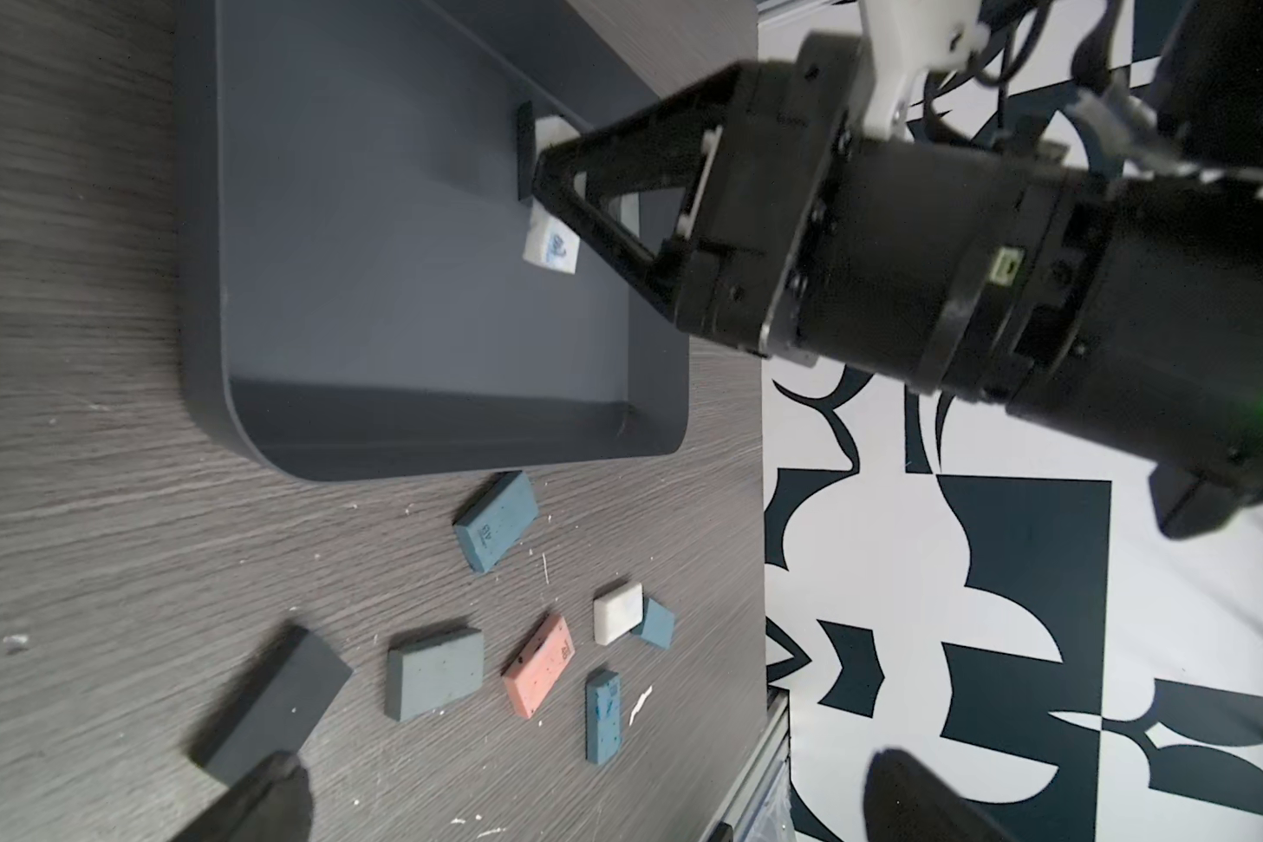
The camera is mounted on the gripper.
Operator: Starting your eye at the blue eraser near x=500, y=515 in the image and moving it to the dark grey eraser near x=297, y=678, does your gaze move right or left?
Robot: Left
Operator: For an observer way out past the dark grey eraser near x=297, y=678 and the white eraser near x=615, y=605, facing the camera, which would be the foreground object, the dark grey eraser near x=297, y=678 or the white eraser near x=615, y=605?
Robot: The white eraser
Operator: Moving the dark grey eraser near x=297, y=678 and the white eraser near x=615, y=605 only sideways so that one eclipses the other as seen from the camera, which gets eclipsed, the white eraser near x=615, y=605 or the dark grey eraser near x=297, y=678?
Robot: The white eraser
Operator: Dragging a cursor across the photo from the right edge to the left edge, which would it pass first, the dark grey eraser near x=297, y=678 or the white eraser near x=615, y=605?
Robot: The white eraser
